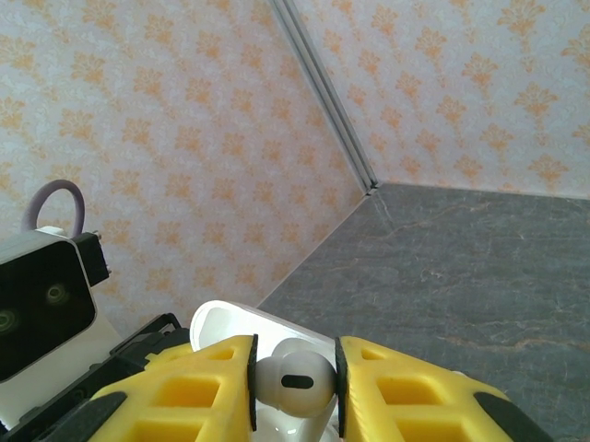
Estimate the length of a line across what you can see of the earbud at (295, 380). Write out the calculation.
True span ≈ 1.5 cm
Endpoints: (295, 352), (295, 416)
Apparent span = 416 - 352 = 64 px
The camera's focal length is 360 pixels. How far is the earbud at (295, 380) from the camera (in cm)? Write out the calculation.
Distance from the camera = focal length · true span / apparent span = 360 · 1.5 / 64 = 8.4 cm
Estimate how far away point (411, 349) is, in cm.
49.5
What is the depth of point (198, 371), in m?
0.070
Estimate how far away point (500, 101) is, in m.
0.579
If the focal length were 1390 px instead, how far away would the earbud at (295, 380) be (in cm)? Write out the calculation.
Distance from the camera = focal length · true span / apparent span = 1390 · 1.5 / 64 = 32.6 cm
